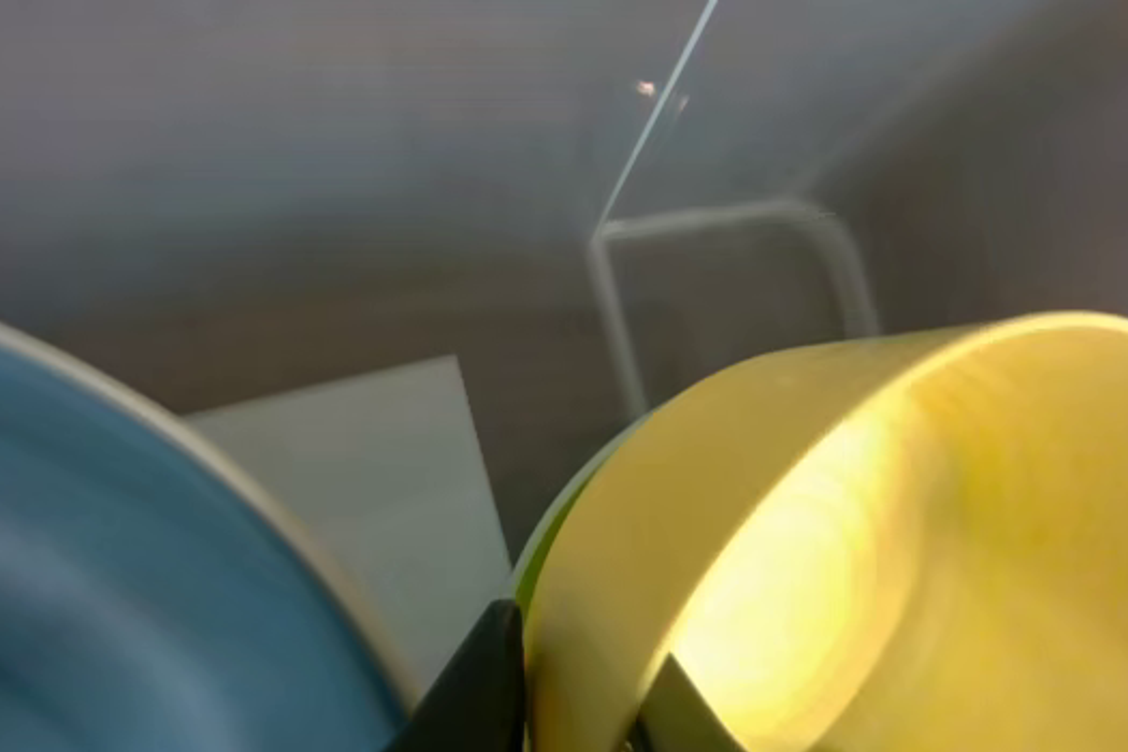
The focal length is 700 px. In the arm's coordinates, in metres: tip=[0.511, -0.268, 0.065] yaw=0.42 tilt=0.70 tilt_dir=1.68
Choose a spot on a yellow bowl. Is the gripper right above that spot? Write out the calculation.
Yellow bowl: pixel (914, 529)
Where the gripper would land: (490, 593)
Error right in the picture ≈ 0.075 m
Error up in the picture ≈ 0.015 m
Picture right, in the arm's axes = (cos(yaw), sin(yaw)) = (cos(0.42), sin(0.42)) = (0.913, 0.408)
Picture up, in the arm's axes = (-sin(yaw), cos(yaw)) = (-0.408, 0.913)
Move = error right × picture right + error up × picture up = 0.075 × (0.913, 0.408) + 0.015 × (-0.408, 0.913) = (0.062, 0.044) m
Goal = tip + move = (0.511, -0.268) + (0.062, 0.044) = (0.573, -0.224) m
Distance to move = √(0.062² + 0.044²) = 0.076 m
Lined up (within 0.02 m)? 0.076 ≥ 0.02, so no
